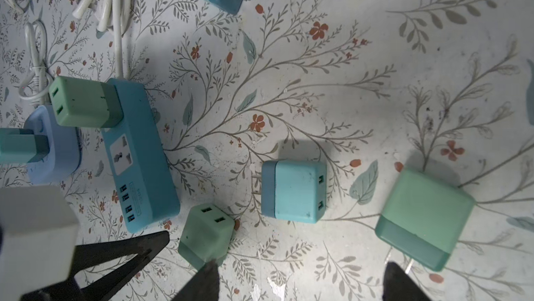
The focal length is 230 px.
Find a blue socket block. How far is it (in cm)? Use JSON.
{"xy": [293, 181], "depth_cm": 16.7}
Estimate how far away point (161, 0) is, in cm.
26.6
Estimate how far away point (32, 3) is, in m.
0.410
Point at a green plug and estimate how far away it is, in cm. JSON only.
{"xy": [85, 101], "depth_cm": 22.2}
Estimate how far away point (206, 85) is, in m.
0.239
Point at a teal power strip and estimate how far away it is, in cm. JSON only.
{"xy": [133, 145], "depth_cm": 24.3}
